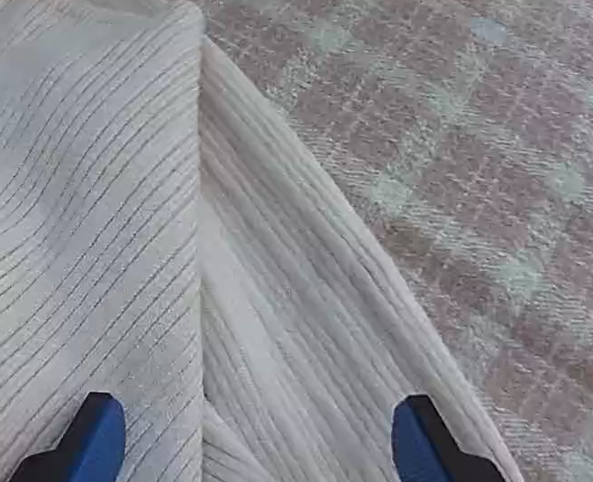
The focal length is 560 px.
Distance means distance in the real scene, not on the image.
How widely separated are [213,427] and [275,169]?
0.078 metres

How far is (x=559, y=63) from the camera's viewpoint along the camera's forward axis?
7.74 inches

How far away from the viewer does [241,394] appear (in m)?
0.141

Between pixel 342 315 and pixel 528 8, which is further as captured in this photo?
pixel 528 8

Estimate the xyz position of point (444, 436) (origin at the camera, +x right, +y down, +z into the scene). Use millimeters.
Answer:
(29, 37, 99)

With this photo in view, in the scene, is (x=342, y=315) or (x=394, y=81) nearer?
(x=342, y=315)

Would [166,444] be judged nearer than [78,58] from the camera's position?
Yes

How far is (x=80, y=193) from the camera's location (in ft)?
0.462

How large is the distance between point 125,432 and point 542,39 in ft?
0.676

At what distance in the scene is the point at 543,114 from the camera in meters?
0.190

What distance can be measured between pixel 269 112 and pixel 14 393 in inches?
4.41

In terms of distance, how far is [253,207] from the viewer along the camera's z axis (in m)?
0.166

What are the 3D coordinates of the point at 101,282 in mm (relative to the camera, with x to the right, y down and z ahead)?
(-48, 10, 132)

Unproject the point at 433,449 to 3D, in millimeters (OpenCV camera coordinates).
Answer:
(26, 38, 96)

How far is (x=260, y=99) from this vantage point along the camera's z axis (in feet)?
0.573

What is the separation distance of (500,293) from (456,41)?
0.326ft

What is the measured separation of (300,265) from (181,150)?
4.7 centimetres

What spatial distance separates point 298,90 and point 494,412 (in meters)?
0.129

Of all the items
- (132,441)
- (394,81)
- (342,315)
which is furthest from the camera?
(394,81)

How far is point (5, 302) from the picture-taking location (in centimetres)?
12.5

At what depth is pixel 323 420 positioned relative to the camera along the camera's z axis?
144mm

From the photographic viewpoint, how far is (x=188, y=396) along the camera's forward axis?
124 mm

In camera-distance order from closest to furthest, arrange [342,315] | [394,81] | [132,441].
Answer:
[132,441] < [342,315] < [394,81]
